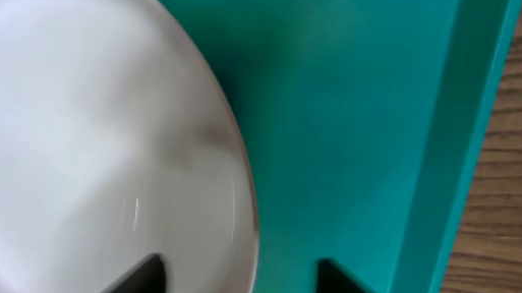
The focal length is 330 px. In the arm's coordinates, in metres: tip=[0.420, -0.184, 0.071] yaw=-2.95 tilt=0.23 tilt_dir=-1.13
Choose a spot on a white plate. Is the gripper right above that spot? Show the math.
White plate: at (83, 173)
Where the gripper would land: (247, 197)
Offset right in the image ≈ -0.080 m
Offset up in the image ≈ 0.007 m
Image right, in the arm's axes = (cos(yaw), sin(yaw)) = (cos(-2.95), sin(-2.95)) = (-0.982, -0.190)
Image up, in the arm's axes = (-sin(yaw), cos(yaw)) = (0.190, -0.982)
Move = offset right × image right + offset up × image up = -0.080 × (-0.982, -0.190) + 0.007 × (0.190, -0.982) = (0.080, 0.008) m
Goal = tip + move = (0.420, -0.184) + (0.080, 0.008) = (0.500, -0.176) m
Length of the move = √(0.080² + 0.008²) = 0.080 m
Lined up (within 0.02 m)? 0.080 ≥ 0.02, so no
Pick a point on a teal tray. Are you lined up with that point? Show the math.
Teal tray: at (355, 55)
Where the gripper would land: (247, 197)
Offset right in the image ≈ 0.046 m
Offset up in the image ≈ 0.064 m
Image right, in the arm's axes = (cos(yaw), sin(yaw)) = (cos(-2.95), sin(-2.95)) = (-0.982, -0.190)
Image up, in the arm's axes = (-sin(yaw), cos(yaw)) = (0.190, -0.982)
Move = offset right × image right + offset up × image up = 0.046 × (-0.982, -0.190) + 0.064 × (0.190, -0.982) = (-0.033, -0.072) m
Goal = tip + move = (0.420, -0.184) + (-0.033, -0.072) = (0.387, -0.256) m
Length of the move = √((-0.033)² + (-0.072)²) = 0.079 m
Lined up (within 0.02 m)? 0.079 ≥ 0.02, so no
